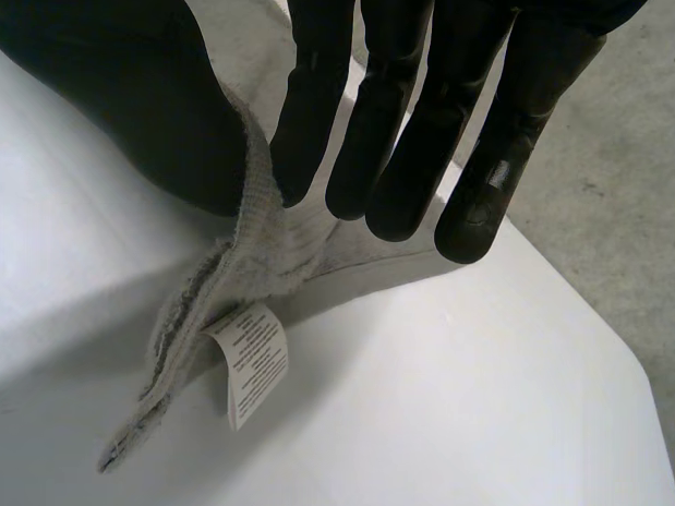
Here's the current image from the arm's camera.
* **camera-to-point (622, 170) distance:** 0.552 m.
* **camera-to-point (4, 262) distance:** 0.152 m.
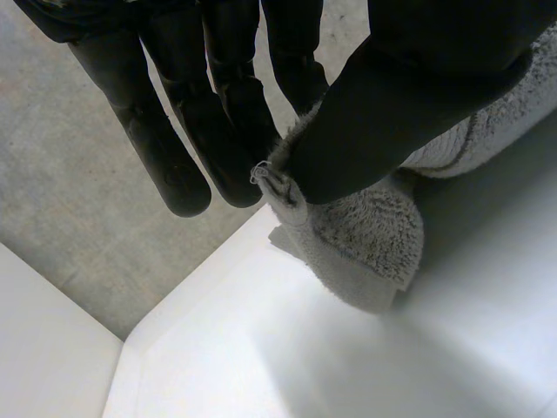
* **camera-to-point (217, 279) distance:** 0.502 m.
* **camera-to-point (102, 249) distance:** 0.582 m.
